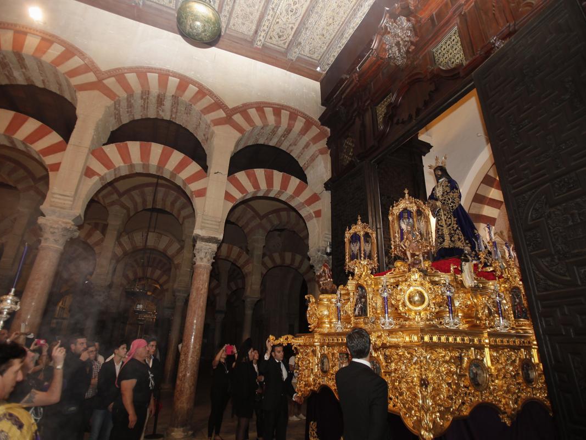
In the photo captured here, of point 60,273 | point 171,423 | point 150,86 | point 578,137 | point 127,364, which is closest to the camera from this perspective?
point 578,137

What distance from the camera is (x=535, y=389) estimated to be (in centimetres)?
235

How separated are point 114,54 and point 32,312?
13.4 feet

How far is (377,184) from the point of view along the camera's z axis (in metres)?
4.79

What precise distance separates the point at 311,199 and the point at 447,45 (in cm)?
314

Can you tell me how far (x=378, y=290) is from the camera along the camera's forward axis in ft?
8.96

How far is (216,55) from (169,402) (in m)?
6.80

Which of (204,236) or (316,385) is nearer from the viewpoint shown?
(316,385)

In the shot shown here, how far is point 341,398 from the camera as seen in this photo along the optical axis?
1.78 metres

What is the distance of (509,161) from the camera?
2567 mm

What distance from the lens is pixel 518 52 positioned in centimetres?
275

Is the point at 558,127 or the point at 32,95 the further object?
the point at 32,95

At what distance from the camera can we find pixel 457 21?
11.9ft

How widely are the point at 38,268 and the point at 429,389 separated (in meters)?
4.68

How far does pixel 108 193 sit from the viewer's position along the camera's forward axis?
817 cm

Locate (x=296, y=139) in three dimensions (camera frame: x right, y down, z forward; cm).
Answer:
(7, -157, 638)

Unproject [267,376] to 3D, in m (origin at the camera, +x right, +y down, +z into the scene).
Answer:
(-0.27, 1.66, 3.46)

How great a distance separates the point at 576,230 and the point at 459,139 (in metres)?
4.21

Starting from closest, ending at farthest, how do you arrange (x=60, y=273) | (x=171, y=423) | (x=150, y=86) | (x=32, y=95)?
(x=171, y=423) → (x=150, y=86) → (x=32, y=95) → (x=60, y=273)

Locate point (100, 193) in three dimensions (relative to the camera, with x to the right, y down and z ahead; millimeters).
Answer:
(-4683, -649, 7956)

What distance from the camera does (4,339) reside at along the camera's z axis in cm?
241

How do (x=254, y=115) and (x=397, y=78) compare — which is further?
(x=254, y=115)

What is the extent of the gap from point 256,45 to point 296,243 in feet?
21.9
